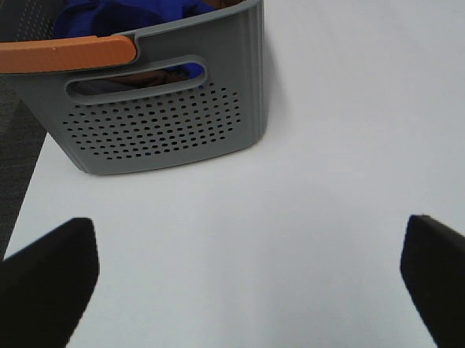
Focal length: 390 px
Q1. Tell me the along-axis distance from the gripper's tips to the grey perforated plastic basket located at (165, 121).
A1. 10.6 inches more.

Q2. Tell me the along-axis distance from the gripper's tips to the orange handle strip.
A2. 8.0 inches more.

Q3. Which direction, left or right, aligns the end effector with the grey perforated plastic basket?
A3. Should be left.

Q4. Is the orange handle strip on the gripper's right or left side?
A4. left

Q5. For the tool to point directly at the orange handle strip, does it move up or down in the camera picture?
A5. Direction: up.

